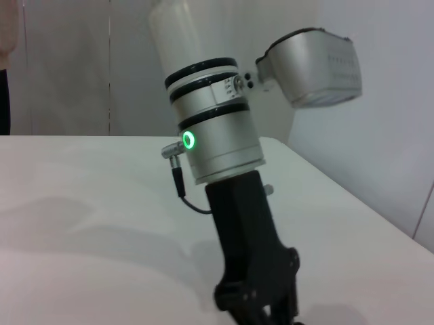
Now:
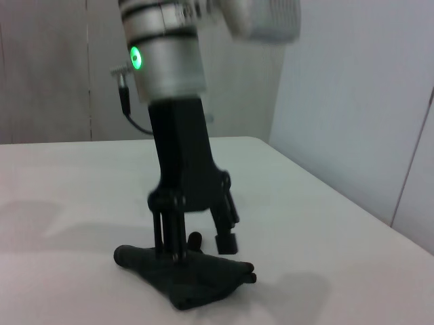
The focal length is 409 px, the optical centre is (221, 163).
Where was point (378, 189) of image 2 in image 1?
[401, 198]
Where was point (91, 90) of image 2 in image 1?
[111, 83]
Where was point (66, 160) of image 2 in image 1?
[82, 154]
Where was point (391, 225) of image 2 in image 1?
[414, 238]
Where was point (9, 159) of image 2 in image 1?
[26, 150]
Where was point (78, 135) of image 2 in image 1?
[96, 127]
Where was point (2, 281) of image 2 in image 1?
[11, 276]
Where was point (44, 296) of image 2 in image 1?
[53, 294]
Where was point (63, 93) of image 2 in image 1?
[83, 86]
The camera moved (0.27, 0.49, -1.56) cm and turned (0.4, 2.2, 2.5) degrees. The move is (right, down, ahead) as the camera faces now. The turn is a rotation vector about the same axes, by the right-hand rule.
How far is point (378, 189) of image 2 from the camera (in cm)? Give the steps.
Match in image 1: (401, 198)
Lens distortion: small
With the camera's turn undone = (401, 198) rotated by (-0.4, -2.2, -2.5) degrees = (384, 193)
Parallax in x = 384 - 378 = 6 px, too small to triangulate
Estimated depth ≈ 66.1 cm
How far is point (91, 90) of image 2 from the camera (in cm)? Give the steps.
Match in image 1: (111, 83)
Lens distortion: small
With the camera's turn undone = (111, 83) rotated by (-0.4, -2.2, -2.5) degrees = (91, 90)
Parallax in x = 91 - 91 = 0 px, too small to triangulate
Estimated depth ≈ 175.8 cm
